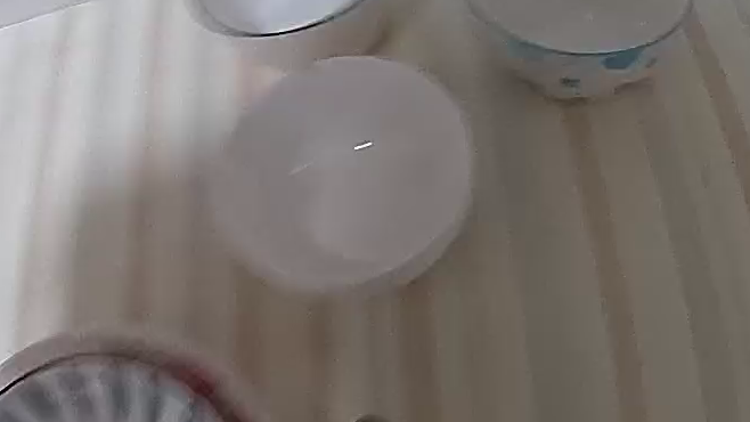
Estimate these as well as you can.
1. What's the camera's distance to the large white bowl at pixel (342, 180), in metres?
That's 0.36 metres.
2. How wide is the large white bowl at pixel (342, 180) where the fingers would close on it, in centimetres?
I'd estimate 12 centimetres.
